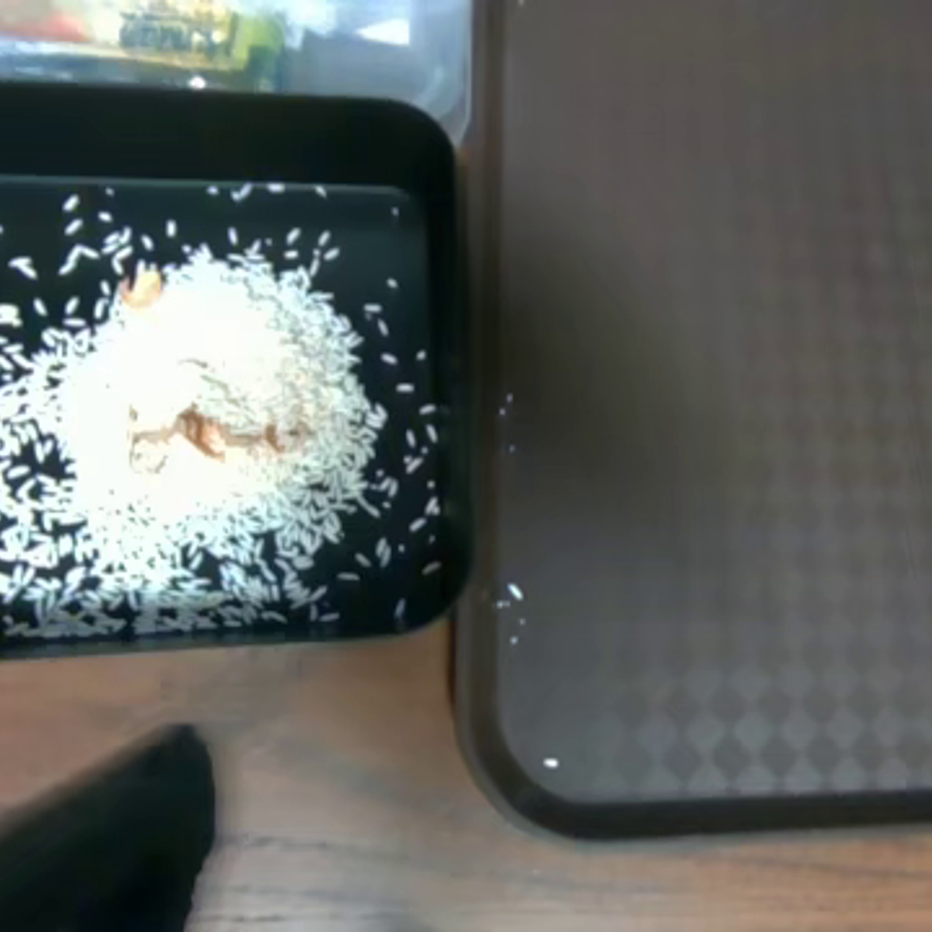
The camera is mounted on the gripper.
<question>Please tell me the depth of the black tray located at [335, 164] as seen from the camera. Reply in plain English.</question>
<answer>From the lens, the black tray located at [335, 164] is about 31.5 centimetres away.</answer>
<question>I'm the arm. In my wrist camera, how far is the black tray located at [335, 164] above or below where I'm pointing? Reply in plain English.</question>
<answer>To bring the jaws onto the black tray located at [335, 164] vertically in the wrist view, the gripper should travel 3.6 centimetres up.</answer>
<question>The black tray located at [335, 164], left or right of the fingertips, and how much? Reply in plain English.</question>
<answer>The side offset from the fingertips to the black tray located at [335, 164] works out to 9.3 centimetres left.</answer>
